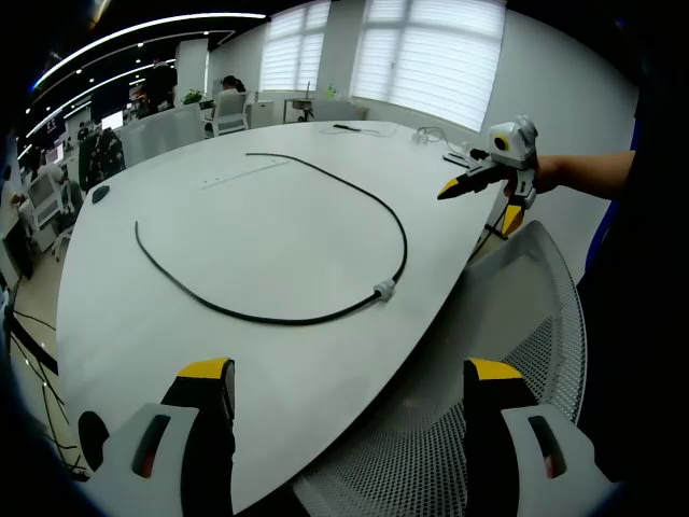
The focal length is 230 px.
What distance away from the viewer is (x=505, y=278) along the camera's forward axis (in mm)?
280

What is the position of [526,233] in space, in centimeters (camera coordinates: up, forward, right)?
(4.3, 27.5, 28.0)

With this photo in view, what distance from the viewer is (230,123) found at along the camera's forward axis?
2283mm

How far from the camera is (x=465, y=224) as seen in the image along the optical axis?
18.37 inches

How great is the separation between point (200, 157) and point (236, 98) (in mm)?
2422

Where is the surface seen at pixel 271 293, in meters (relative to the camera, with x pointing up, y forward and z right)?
(-0.043, 0.285, -0.100)

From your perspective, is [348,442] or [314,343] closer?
[348,442]

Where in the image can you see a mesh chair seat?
(517, 355)

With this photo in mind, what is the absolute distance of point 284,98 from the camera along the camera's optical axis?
277.3 centimetres

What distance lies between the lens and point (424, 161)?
741 mm

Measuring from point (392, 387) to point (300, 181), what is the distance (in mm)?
462

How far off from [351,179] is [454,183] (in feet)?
0.940

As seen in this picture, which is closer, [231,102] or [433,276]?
[433,276]

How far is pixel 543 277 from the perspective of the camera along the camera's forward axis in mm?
208

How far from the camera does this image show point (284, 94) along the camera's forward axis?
2726mm

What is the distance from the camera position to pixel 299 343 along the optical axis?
0.243 metres

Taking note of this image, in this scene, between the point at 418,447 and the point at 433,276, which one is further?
the point at 433,276

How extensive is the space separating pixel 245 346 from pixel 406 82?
9.518ft
